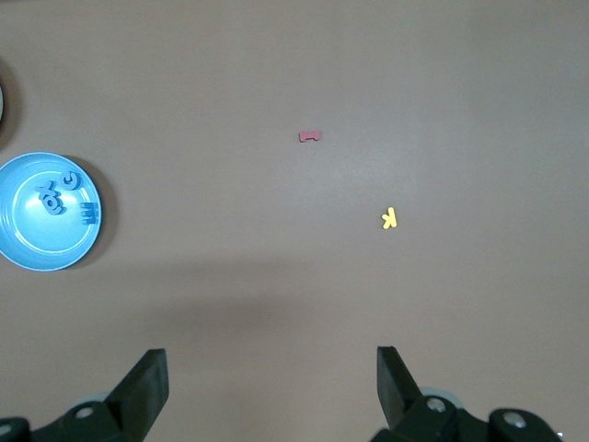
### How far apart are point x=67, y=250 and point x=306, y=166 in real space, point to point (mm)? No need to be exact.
434 millimeters

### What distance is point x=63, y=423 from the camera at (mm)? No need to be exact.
99 millimeters

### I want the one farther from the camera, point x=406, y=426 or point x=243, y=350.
point x=243, y=350

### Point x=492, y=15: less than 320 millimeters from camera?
nope

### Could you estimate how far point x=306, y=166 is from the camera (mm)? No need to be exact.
600 millimeters

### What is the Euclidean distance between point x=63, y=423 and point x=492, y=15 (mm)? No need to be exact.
735 millimeters

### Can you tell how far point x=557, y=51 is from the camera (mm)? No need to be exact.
580 millimeters

